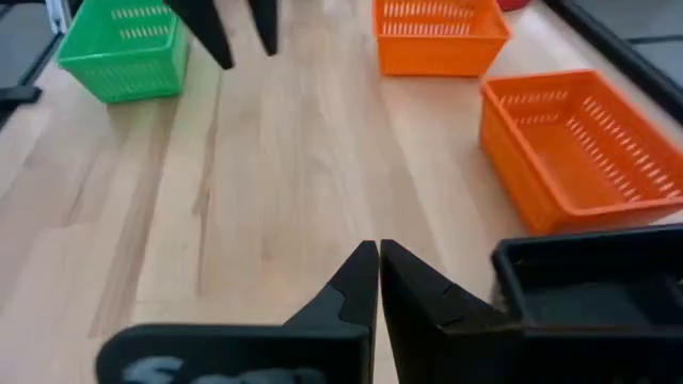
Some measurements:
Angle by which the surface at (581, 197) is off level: 5°
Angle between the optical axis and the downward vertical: 38°
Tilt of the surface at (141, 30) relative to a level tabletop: 65°
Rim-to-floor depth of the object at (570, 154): 2.4 inches
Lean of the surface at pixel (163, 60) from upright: 10°
